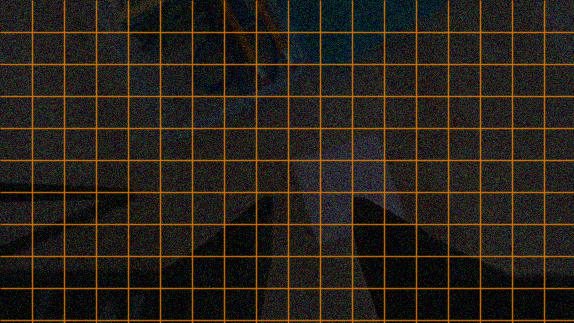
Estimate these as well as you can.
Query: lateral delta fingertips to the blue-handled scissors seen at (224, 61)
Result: 2.5 inches left.
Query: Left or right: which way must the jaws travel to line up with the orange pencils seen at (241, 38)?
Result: Left.
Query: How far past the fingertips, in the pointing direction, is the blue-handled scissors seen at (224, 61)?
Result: 7.0 inches.
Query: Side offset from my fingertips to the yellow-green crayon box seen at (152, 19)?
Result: 4.8 inches left.
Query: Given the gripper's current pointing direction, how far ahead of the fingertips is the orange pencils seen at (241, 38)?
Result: 6.6 inches.
